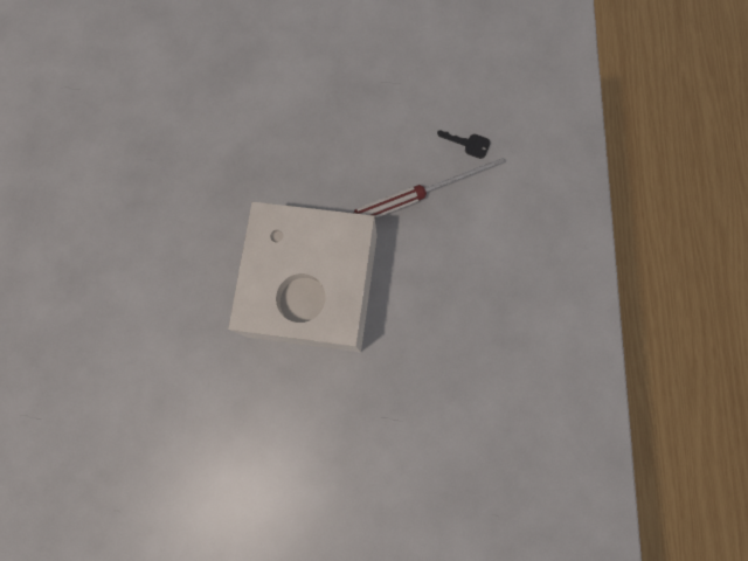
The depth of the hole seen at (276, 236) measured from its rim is 0.5 centimeters.
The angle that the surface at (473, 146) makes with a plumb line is 89 degrees.
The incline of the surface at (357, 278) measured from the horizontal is 0 degrees.
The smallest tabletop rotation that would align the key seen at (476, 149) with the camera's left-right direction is 22 degrees.
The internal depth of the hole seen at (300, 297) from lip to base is 1.7 centimeters.
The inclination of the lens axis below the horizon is 78 degrees.
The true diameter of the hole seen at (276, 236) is 1.1 centimeters.
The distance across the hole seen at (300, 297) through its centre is 4.1 centimeters.
